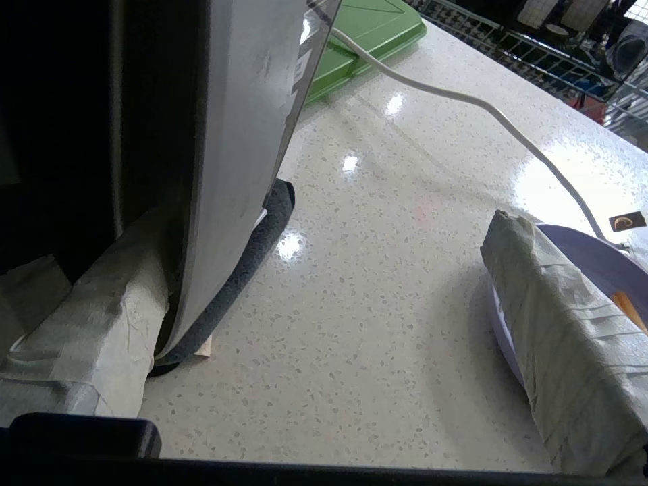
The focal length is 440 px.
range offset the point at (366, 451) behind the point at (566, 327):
0.17m
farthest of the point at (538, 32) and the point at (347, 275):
the point at (538, 32)
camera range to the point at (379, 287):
0.33m
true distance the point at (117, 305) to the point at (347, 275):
0.26m
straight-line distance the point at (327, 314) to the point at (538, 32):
0.91m
